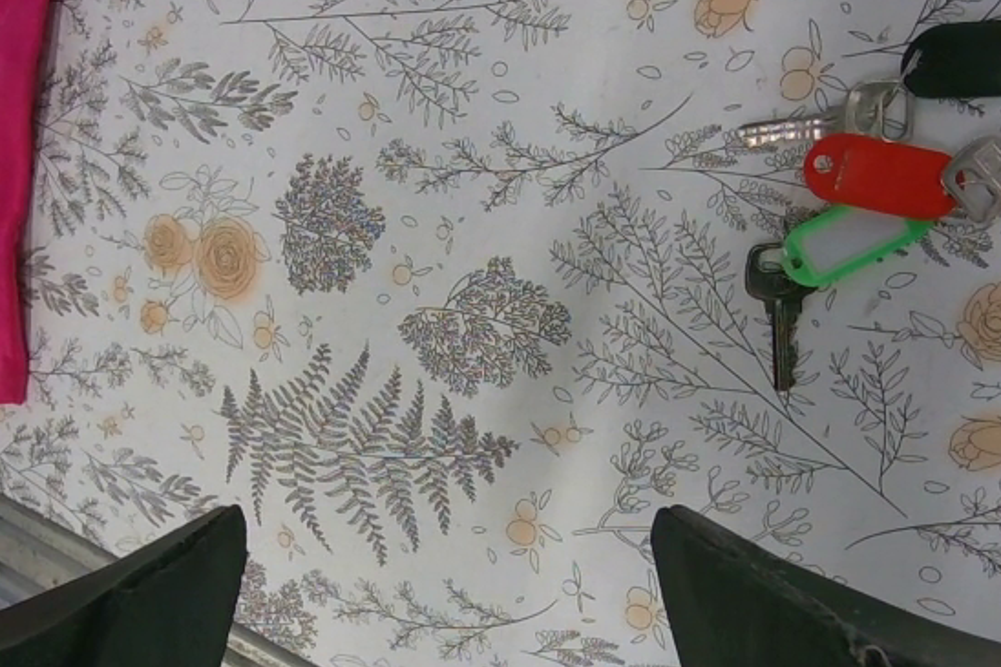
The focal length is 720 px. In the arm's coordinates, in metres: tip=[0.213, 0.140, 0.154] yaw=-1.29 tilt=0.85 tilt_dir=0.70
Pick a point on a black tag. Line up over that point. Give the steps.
Black tag: at (969, 61)
Going straight down, the gripper lands at: (612, 432)
Error right in the image ≈ 0.109 m
Error up in the image ≈ 0.121 m
Image right, in the arm's axes = (cos(yaw), sin(yaw)) = (cos(-1.29), sin(-1.29)) = (0.277, -0.961)
Image up, in the arm's axes = (-sin(yaw), cos(yaw)) = (0.961, 0.277)
Move = error right * image right + error up * image up = 0.109 * (0.277, -0.961) + 0.121 * (0.961, 0.277) = (0.146, -0.071) m
Goal = tip + move = (0.213, 0.140) + (0.146, -0.071) = (0.359, 0.069) m
Distance to move = sqrt(0.146^2 + (-0.071)^2) = 0.162 m
Lined up to begin with (within 0.02 m)? 0.162 >= 0.02, so no
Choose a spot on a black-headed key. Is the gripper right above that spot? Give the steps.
Black-headed key: at (766, 280)
Going straight down, the gripper lands at: (612, 432)
Error right in the image ≈ 0.054 m
Error up in the image ≈ 0.057 m
Image right, in the arm's axes = (cos(yaw), sin(yaw)) = (cos(-1.29), sin(-1.29)) = (0.277, -0.961)
Image up, in the arm's axes = (-sin(yaw), cos(yaw)) = (0.961, 0.277)
Move = error right * image right + error up * image up = 0.054 * (0.277, -0.961) + 0.057 * (0.961, 0.277) = (0.070, -0.036) m
Goal = tip + move = (0.213, 0.140) + (0.070, -0.036) = (0.283, 0.104) m
Distance to move = sqrt(0.070^2 + (-0.036)^2) = 0.079 m
Lined up (within 0.02 m)? 0.079 >= 0.02, so no
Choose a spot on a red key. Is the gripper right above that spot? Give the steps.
Red key: at (852, 170)
Going straight down, the gripper lands at: (612, 432)
Error right in the image ≈ 0.079 m
Error up in the image ≈ 0.091 m
Image right, in the arm's axes = (cos(yaw), sin(yaw)) = (cos(-1.29), sin(-1.29)) = (0.277, -0.961)
Image up, in the arm's axes = (-sin(yaw), cos(yaw)) = (0.961, 0.277)
Move = error right * image right + error up * image up = 0.079 * (0.277, -0.961) + 0.091 * (0.961, 0.277) = (0.109, -0.051) m
Goal = tip + move = (0.213, 0.140) + (0.109, -0.051) = (0.322, 0.089) m
Distance to move = sqrt(0.109^2 + (-0.051)^2) = 0.120 m
Lined up (within 0.02 m)? 0.120 >= 0.02, so no
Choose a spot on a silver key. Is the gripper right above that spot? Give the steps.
Silver key: at (989, 172)
Going straight down, the gripper lands at: (612, 432)
Error right in the image ≈ 0.117 m
Error up in the image ≈ 0.088 m
Image right, in the arm's axes = (cos(yaw), sin(yaw)) = (cos(-1.29), sin(-1.29)) = (0.277, -0.961)
Image up, in the arm's axes = (-sin(yaw), cos(yaw)) = (0.961, 0.277)
Move = error right * image right + error up * image up = 0.117 * (0.277, -0.961) + 0.088 * (0.961, 0.277) = (0.117, -0.088) m
Goal = tip + move = (0.213, 0.140) + (0.117, -0.088) = (0.330, 0.052) m
Distance to move = sqrt(0.117^2 + (-0.088)^2) = 0.146 m
Lined up (within 0.02 m)? 0.146 >= 0.02, so no
